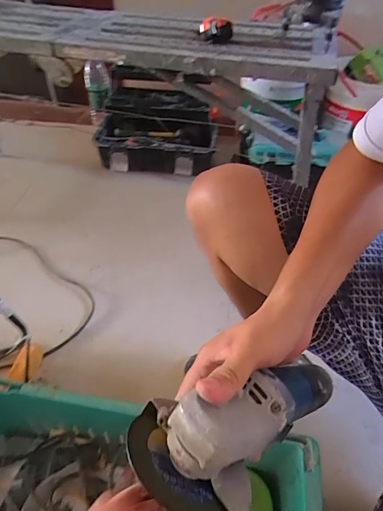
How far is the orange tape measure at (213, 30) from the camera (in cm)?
74.2
